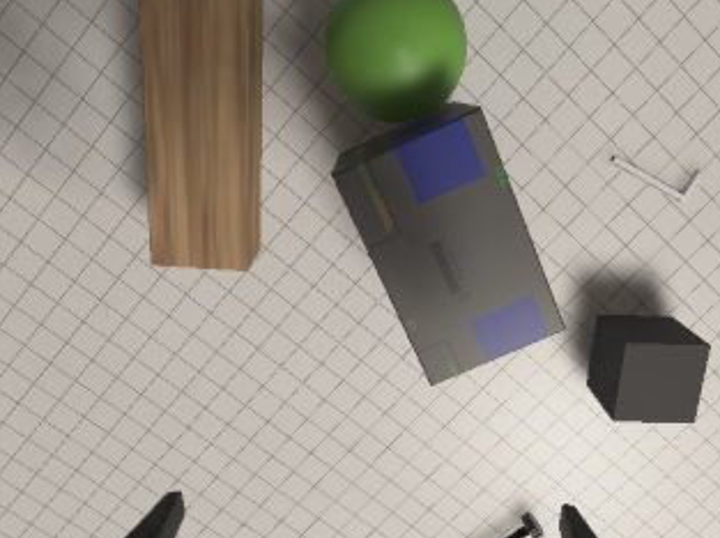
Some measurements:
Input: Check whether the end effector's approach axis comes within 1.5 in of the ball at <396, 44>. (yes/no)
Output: No
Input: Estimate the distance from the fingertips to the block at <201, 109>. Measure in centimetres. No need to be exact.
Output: Looks like 13 cm.
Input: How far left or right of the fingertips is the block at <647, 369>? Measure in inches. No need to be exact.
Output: Best guess: 4 in to the right.
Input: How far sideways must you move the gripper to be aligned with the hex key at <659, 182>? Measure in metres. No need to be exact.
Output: Close to 0.10 m to the right.
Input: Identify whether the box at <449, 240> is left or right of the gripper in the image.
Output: My answer: right.
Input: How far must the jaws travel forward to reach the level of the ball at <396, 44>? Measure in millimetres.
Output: 87 mm ahead.
